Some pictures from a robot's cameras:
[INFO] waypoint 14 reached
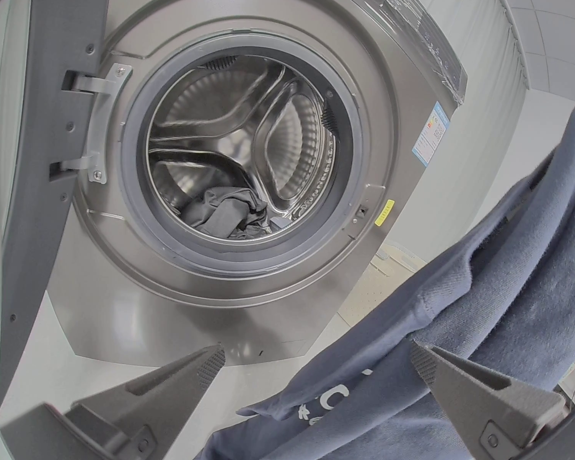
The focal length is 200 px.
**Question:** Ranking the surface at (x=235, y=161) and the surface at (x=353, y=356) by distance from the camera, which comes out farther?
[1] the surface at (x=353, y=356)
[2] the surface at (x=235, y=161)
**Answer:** [2] the surface at (x=235, y=161)

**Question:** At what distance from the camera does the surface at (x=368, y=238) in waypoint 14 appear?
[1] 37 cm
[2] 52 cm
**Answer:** [1] 37 cm

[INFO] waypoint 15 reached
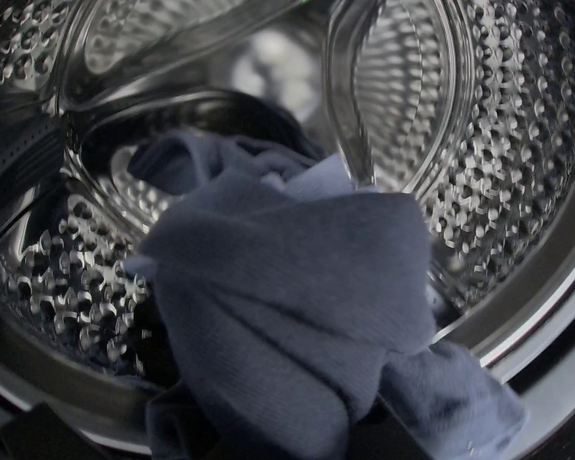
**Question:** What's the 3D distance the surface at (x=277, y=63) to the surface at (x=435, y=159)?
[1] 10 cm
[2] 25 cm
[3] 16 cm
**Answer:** [2] 25 cm

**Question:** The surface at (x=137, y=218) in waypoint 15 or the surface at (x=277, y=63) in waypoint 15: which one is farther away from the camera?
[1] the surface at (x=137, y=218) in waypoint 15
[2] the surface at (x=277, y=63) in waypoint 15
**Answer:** [1] the surface at (x=137, y=218) in waypoint 15

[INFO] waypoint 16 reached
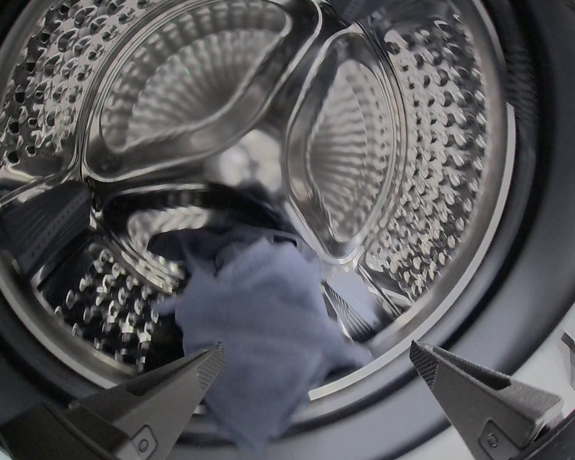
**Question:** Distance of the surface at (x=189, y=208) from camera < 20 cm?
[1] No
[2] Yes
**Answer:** [1] No

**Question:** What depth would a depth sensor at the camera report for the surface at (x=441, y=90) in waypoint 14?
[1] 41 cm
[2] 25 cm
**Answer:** [2] 25 cm

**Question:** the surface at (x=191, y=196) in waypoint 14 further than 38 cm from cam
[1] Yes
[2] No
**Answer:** [1] Yes

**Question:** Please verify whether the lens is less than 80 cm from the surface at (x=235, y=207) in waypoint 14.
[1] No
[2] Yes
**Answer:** [2] Yes

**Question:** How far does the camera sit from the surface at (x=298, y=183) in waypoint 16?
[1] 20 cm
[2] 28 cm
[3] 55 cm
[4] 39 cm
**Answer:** [2] 28 cm

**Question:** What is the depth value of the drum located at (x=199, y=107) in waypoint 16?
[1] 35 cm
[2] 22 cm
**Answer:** [2] 22 cm

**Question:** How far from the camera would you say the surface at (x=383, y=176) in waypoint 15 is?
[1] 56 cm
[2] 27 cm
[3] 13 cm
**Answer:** [2] 27 cm

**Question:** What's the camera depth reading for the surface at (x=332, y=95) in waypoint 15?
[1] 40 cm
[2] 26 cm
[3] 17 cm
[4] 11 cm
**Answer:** [3] 17 cm

